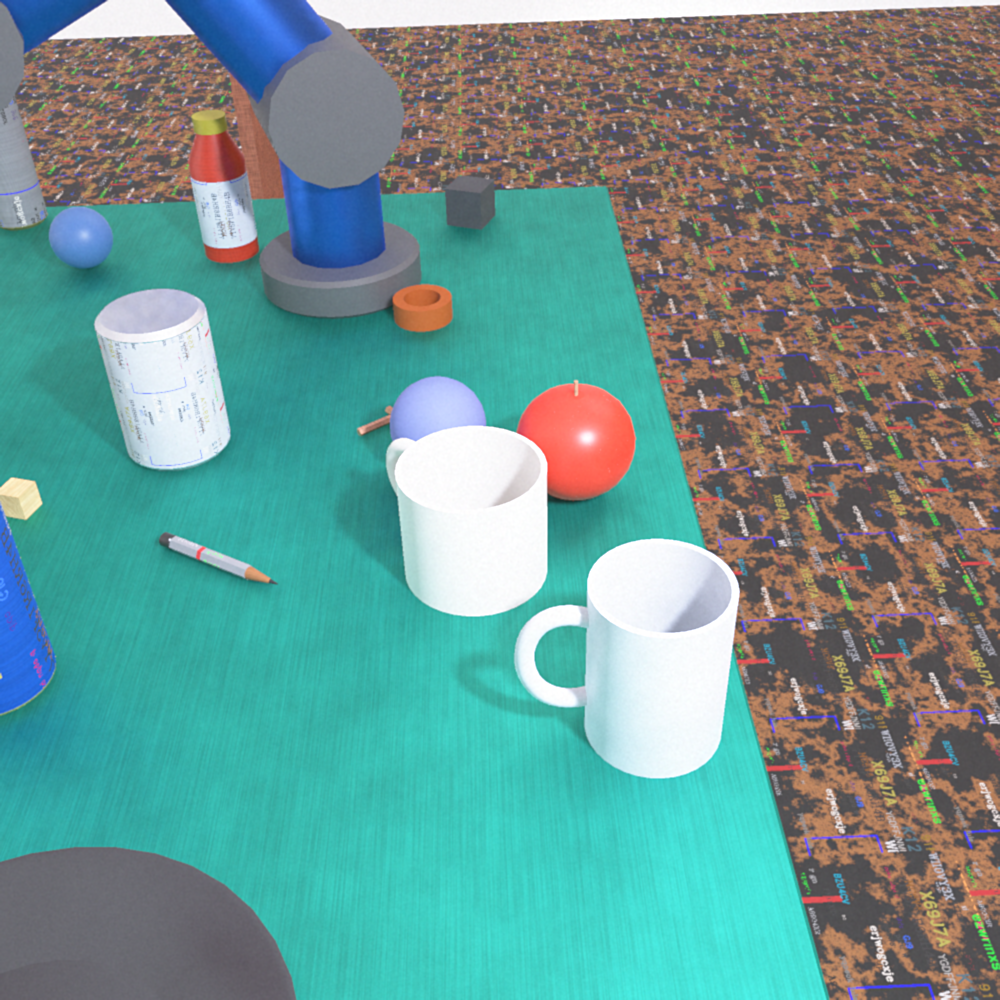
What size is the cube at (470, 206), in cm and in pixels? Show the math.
Actual span ≈ 5.1 cm
Edge pixels: (470, 176), (470, 227)
Apparent span = 227 − 176 = 51 px
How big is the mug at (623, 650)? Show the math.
Actual span ≈ 11.6 cm
Edge pixels: (609, 763), (637, 541)
Apparent span = √((637 − 609)² + (763 − 541)²) = 224 px
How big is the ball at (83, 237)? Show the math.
Actual span ≈ 5.5 cm
Edge pixels: (49, 237), (112, 237)
Apparent span = 112 − 49 = 63 px
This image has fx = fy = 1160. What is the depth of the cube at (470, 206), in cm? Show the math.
Depth = focal length × actual span / apparent span = 1160 × 5.1 / 51 = 116.0 cm
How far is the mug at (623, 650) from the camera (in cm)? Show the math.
Depth = focal length × actual span / apparent span = 1160 × 11.6 / 224 = 60.1 cm
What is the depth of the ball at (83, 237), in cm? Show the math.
Depth = focal length × actual span / apparent span = 1160 × 5.5 / 63 = 101.3 cm
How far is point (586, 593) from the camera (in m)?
0.707
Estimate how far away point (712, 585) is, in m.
0.585
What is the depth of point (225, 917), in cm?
51.3
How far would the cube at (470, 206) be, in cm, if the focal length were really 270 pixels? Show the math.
Depth = focal length × actual span / apparent span = 270 × 5.1 / 51 = 27.0 cm
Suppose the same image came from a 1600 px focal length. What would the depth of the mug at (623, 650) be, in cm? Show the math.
Depth = focal length × actual span / apparent span = 1600 × 11.6 / 224 = 82.9 cm
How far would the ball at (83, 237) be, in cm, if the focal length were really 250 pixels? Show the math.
Depth = focal length × actual span / apparent span = 250 × 5.5 / 63 = 21.8 cm
